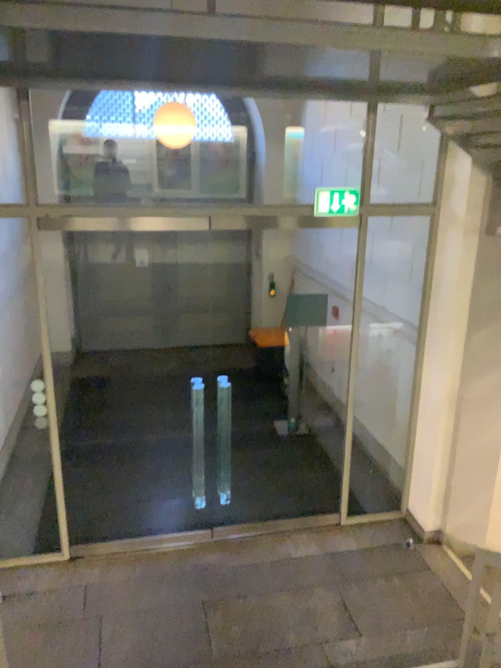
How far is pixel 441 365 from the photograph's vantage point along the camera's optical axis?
4684 millimetres

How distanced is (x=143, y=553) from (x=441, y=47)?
173 inches

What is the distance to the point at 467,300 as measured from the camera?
14.7 ft

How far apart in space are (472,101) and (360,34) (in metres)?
1.29

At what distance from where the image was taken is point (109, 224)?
4.23 m

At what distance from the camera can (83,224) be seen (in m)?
4.18

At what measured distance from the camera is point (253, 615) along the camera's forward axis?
4254 millimetres

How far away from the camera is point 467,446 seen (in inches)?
189

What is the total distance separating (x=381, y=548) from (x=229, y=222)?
3150mm

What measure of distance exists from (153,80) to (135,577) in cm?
378

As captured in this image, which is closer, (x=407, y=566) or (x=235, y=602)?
(x=235, y=602)

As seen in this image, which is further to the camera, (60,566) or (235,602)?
(60,566)

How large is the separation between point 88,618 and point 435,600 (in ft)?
8.80

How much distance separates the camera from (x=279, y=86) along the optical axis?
3.04 metres

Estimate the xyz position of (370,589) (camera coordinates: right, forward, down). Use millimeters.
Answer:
(978, 4516, 2124)

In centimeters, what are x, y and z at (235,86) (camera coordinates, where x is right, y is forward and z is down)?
(-8, 309, -133)

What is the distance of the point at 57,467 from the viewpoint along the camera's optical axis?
459cm

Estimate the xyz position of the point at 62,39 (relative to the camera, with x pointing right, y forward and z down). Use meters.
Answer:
(-0.78, 2.32, -1.19)

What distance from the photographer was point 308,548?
16.3 ft

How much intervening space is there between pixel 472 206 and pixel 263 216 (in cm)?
161
